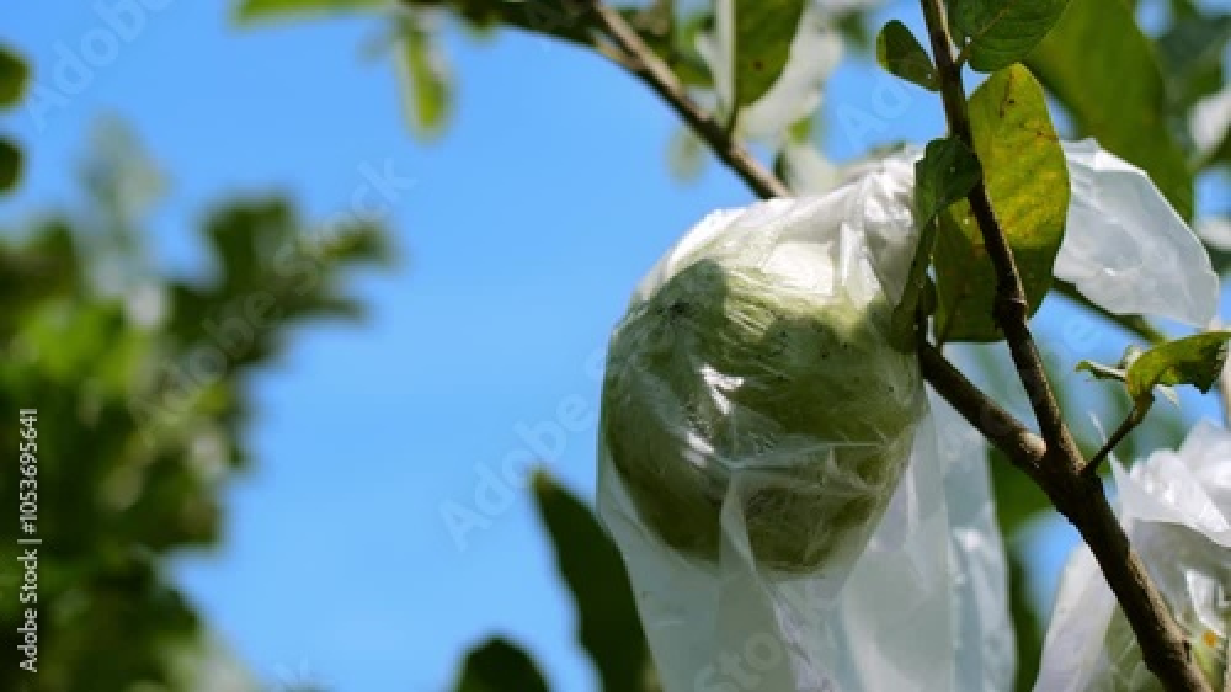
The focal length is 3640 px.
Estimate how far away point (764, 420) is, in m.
0.938
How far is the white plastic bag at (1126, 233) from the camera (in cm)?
100.4
